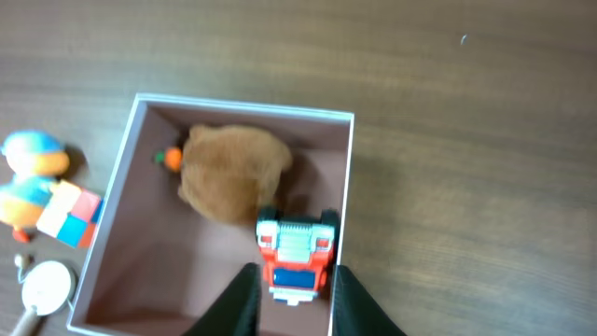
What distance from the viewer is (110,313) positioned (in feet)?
0.841

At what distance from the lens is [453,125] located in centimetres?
32.7

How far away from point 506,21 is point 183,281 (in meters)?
0.469

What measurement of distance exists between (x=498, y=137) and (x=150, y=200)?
363 millimetres

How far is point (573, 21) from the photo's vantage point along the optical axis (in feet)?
1.136

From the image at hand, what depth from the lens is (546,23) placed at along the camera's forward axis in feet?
1.145

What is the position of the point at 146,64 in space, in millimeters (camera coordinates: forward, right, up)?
(388, -192, 132)

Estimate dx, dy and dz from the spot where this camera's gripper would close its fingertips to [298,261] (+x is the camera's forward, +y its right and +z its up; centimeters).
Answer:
(12.1, 0.2, -3.3)

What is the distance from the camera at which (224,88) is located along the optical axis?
0.367m

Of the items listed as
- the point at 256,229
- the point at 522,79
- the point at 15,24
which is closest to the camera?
the point at 256,229

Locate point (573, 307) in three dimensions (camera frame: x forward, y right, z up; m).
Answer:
(0.269, 0.249, -0.126)

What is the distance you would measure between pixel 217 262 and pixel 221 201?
0.294ft

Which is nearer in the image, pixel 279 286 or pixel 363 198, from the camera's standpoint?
pixel 279 286

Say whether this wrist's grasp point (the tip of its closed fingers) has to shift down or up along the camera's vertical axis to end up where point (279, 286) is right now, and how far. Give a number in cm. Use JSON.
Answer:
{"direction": "down", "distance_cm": 5.3}

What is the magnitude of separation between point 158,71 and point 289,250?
11.87 inches

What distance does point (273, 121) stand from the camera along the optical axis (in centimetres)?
27.1

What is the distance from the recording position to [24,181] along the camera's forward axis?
0.317 meters

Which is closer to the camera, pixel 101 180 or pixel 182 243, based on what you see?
pixel 182 243

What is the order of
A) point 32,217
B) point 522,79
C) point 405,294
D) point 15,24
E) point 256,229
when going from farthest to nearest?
point 15,24 > point 522,79 > point 32,217 > point 405,294 > point 256,229

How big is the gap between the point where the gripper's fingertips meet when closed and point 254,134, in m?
0.190

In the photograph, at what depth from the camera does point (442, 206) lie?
0.999 ft

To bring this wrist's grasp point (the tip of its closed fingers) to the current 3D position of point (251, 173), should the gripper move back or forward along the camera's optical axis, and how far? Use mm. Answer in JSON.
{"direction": "forward", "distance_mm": 165}

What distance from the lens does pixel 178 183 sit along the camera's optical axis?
0.337 meters

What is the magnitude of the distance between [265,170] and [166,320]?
16.8cm

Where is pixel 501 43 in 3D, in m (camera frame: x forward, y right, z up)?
(0.348, 0.239, 0.144)

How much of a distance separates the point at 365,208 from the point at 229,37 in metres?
0.272

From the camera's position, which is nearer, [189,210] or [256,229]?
[256,229]
